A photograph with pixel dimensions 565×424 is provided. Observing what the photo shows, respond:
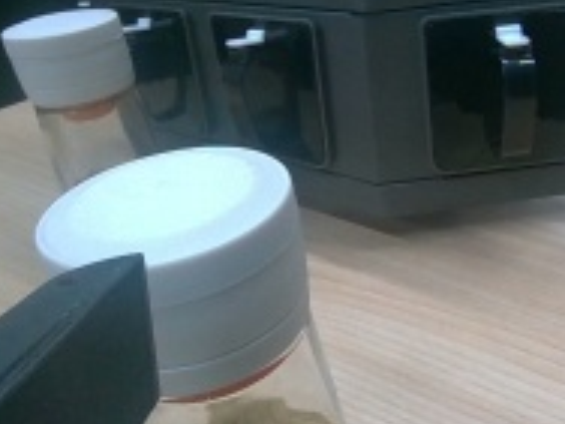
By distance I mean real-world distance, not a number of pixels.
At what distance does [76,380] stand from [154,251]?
0.065 metres

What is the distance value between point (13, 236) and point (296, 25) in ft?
0.819

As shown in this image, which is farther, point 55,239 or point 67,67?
point 67,67

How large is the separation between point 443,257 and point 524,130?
85 mm

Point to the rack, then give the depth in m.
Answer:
(392, 55), 0.325 m

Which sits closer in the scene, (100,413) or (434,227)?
(100,413)

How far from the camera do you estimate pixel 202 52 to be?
430mm

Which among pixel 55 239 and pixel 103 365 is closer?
pixel 103 365

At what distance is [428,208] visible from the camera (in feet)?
1.197

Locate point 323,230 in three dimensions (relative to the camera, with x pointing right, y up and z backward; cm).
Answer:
(2.7, -1.1, -41.2)

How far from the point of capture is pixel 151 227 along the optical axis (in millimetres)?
148

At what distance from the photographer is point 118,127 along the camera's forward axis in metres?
0.379

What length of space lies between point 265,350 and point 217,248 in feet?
0.099

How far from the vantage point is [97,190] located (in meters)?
0.167

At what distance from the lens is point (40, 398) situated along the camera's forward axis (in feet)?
0.228

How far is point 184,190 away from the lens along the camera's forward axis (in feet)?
0.522

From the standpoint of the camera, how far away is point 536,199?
1.301 feet

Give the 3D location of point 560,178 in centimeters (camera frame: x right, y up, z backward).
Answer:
(15.8, 1.9, -35.4)
